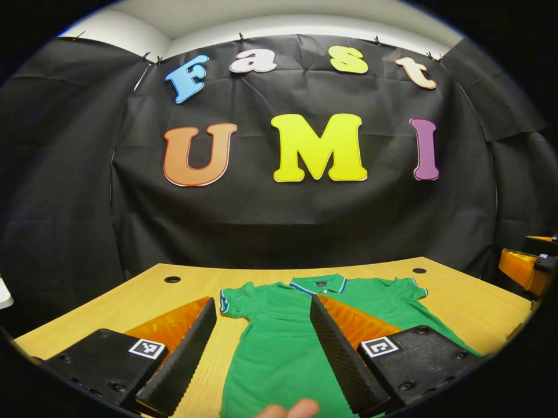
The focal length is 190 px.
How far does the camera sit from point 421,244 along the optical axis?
60.6cm

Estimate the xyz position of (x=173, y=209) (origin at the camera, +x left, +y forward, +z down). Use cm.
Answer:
(40.9, 64.2, 0.3)

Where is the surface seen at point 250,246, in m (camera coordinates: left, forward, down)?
(0.103, 0.667, 0.157)

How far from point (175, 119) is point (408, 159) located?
0.98 m

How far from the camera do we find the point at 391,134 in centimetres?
60.6

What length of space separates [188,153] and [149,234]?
1.387 feet

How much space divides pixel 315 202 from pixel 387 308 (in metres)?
0.46

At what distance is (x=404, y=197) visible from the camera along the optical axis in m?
0.62

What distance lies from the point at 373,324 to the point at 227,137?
710 millimetres

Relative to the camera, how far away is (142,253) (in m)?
0.64

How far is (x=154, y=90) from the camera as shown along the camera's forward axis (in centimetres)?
58.8

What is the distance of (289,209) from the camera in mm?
651

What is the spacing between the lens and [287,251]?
0.67 meters

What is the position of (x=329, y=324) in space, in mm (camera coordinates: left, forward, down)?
(-33, 92, 81)

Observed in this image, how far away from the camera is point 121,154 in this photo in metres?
0.58

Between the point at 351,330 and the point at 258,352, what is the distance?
0.23m

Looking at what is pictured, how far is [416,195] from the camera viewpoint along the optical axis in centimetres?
61.3

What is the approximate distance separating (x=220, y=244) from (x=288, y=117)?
0.60 metres
